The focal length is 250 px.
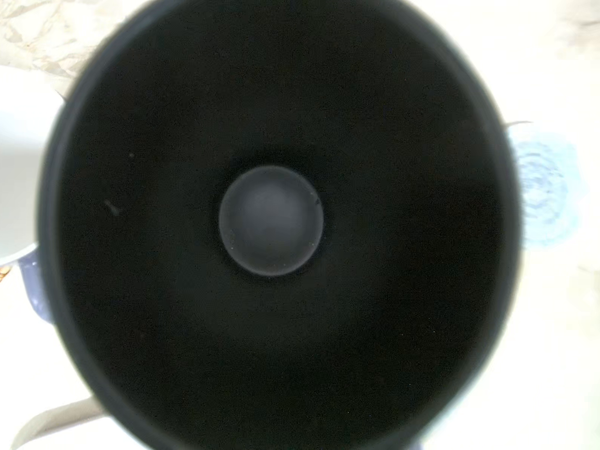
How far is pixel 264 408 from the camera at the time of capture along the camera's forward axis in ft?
0.215

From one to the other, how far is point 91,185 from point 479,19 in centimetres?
35.2

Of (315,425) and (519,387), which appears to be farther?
(519,387)

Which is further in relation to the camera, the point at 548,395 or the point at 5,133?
the point at 548,395

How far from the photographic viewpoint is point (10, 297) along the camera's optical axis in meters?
0.167

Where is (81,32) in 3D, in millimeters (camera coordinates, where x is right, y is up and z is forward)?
(-189, 157, 187)

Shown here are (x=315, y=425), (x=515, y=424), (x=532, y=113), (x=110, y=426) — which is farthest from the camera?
(x=532, y=113)

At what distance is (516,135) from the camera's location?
0.258 metres

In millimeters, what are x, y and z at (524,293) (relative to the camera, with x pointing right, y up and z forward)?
(193, -56, 255)

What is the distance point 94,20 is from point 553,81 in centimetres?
42.7

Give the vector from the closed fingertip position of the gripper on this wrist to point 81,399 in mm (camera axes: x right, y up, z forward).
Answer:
(-153, -79, 80)

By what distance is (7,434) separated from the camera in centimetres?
16.3

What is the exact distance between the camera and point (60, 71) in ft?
0.598

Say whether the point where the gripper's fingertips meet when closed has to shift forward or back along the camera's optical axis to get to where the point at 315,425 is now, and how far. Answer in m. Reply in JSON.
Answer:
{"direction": "back", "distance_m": 0.038}

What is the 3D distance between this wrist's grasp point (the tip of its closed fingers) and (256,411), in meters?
0.032

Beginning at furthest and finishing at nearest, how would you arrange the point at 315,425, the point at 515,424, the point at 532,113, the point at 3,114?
the point at 532,113, the point at 515,424, the point at 3,114, the point at 315,425

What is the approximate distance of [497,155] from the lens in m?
0.051

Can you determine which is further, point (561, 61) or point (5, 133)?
point (561, 61)

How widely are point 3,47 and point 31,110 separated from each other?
15.6cm

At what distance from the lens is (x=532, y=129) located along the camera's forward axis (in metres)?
0.260

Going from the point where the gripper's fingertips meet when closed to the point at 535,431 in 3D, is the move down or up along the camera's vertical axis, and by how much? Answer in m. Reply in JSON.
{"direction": "down", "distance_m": 0.113}

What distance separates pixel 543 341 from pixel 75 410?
390 mm

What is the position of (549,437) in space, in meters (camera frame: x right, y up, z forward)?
(0.206, -0.166, 0.251)

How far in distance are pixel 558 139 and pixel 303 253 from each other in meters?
0.278

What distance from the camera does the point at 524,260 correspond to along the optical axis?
0.257 m

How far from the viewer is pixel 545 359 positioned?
10.04 inches

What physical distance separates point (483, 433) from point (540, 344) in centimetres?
8.7
